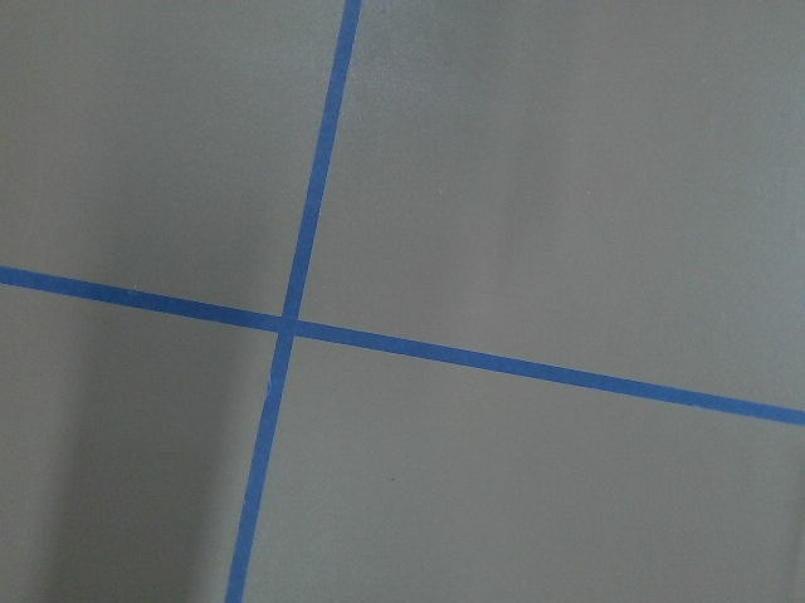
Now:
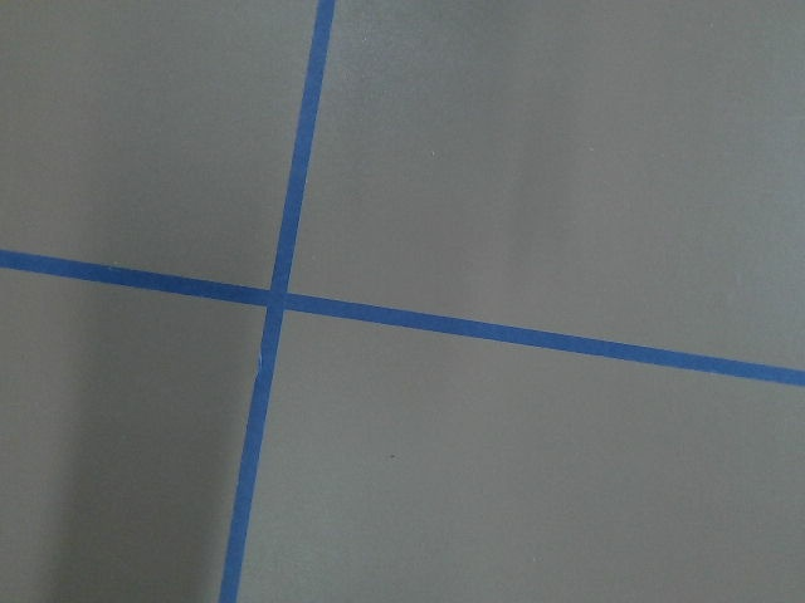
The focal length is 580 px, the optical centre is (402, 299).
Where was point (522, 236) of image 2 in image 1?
[521, 273]
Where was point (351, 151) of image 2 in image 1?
[363, 187]
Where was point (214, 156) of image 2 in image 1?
[232, 188]
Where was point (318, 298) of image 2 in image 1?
[327, 326]
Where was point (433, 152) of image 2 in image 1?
[440, 191]
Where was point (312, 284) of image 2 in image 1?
[321, 312]
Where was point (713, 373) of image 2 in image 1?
[697, 407]
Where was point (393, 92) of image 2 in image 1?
[404, 133]
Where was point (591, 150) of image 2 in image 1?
[588, 193]
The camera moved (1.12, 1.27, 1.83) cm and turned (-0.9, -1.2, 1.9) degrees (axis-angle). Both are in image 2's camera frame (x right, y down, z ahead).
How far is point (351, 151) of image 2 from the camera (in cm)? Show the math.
Same point in image 1: (363, 187)
Lens distortion: small
With the camera's turn undone = (363, 187) rotated by (0.9, 1.2, -1.9) degrees = (371, 179)
Parallax in y = 179 - 151 = 28 px
Pixels from centre = 179 - 299 = -120 px
Depth = (focal length * move down - pixels from centre * move ahead) / parallax = (580 * 1.27 - (-120) * 1.83) / 28 = (736.6 - (-219.6)) / 28 = 956.2 / 28 = 34.1 cm
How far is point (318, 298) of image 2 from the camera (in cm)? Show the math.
Same point in image 1: (327, 326)
Lens distortion: small
With the camera's turn undone = (327, 326) rotated by (0.9, 1.2, -1.9) degrees = (340, 319)
Parallax in x = 340 - 318 = 22 px
Pixels from centre = 340 - 402 = -62 px
Depth = (focal length * move right - pixels from centre * move ahead) / parallax = (580 * 1.12 - (-62) * 1.83) / 22 = (649.6 - (-113.46)) / 22 = 763.06 / 22 = 34.7 cm
